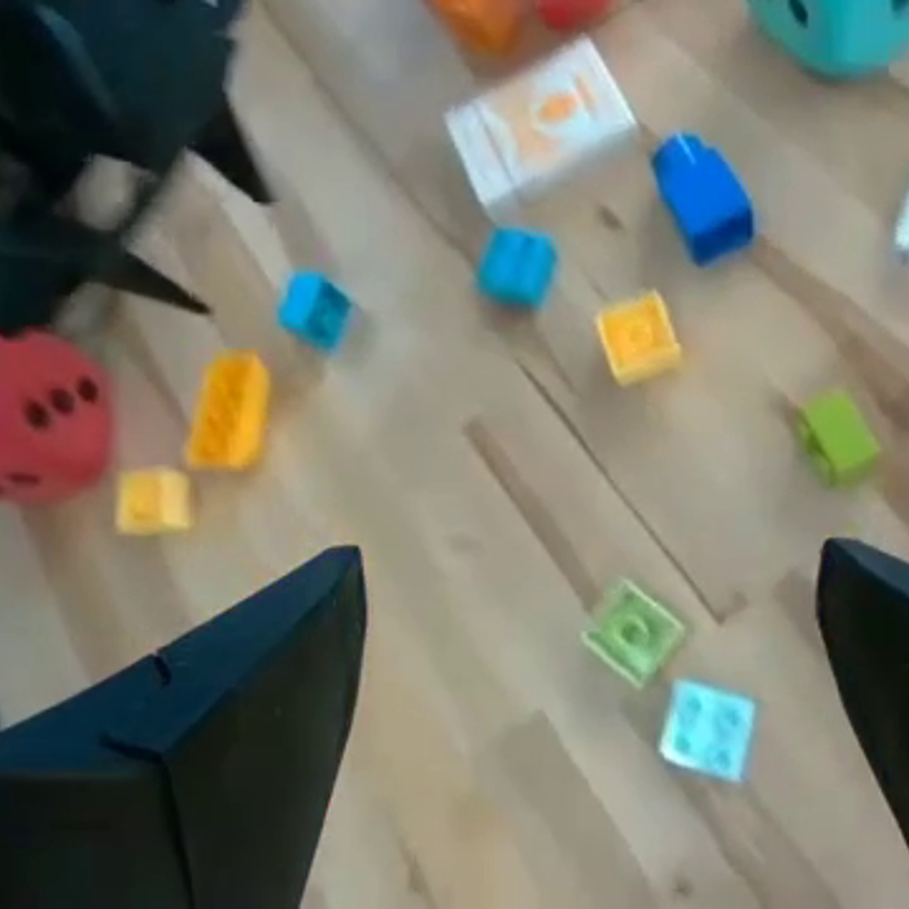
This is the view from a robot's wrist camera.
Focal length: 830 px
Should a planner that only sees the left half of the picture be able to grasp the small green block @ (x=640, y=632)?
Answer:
no
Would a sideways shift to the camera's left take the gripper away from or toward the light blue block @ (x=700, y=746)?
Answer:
away from
